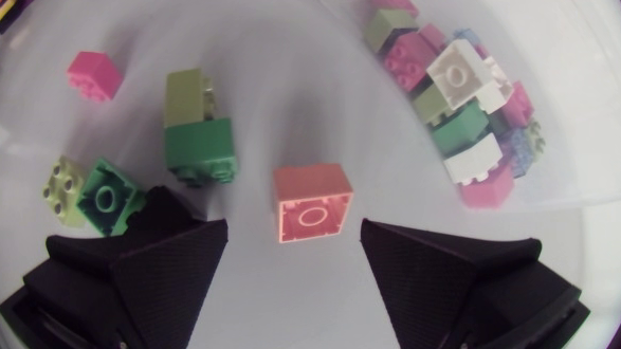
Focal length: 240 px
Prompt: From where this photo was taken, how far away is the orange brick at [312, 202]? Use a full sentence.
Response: Looking through the camera, the orange brick at [312, 202] is about 10.4 cm away.

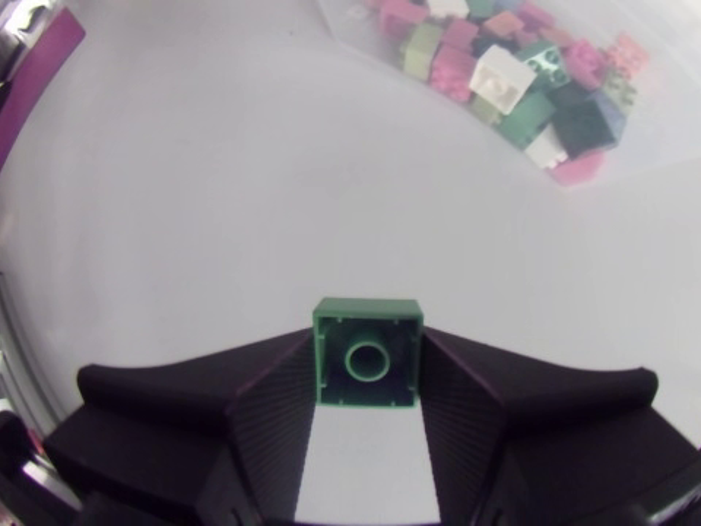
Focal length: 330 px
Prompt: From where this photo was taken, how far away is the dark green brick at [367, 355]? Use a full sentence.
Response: Looking through the camera, the dark green brick at [367, 355] is about 9.5 cm away.

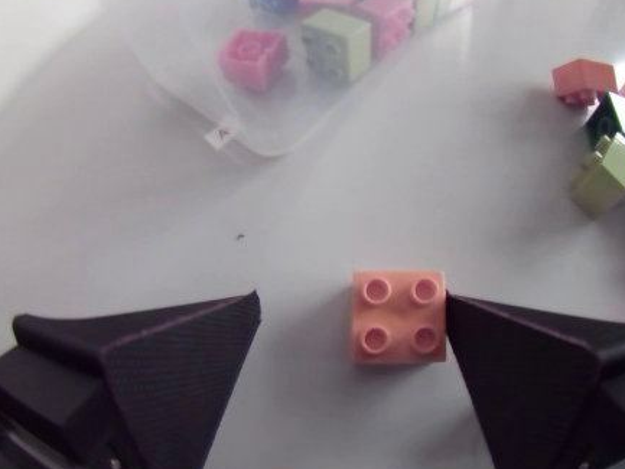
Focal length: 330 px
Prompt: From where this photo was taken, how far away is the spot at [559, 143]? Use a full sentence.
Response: Looking through the camera, the spot at [559, 143] is about 13.5 cm away.

